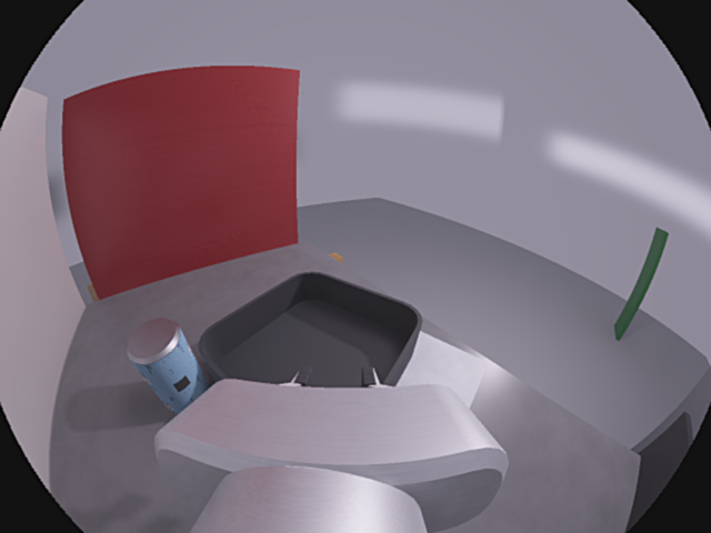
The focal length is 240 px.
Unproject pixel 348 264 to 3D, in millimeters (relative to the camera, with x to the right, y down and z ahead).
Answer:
(-81, -19, 2658)

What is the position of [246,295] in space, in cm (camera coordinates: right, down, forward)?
(-22.4, 6.0, 44.6)

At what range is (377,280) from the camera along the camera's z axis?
2.39m

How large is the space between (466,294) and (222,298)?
7.437 feet

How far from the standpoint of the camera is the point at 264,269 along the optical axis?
54.8cm

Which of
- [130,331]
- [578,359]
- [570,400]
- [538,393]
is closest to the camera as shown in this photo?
[538,393]

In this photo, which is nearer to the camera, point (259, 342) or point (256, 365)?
point (256, 365)

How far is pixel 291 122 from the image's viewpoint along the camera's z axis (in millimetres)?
613

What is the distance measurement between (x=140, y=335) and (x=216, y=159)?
53.1 centimetres

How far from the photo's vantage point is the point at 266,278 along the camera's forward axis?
512mm

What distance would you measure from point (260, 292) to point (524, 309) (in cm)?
249.8

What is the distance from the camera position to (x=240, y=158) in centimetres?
56.9

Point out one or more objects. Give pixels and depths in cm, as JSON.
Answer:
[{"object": "can", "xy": [167, 363], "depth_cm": 17.0}, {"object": "bin", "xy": [313, 334], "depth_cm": 36.2}]

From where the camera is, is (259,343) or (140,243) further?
(140,243)

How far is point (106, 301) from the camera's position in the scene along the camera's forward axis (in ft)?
1.15

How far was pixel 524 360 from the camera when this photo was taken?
139.5cm

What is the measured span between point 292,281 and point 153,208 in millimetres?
473

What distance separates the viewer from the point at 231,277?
506mm
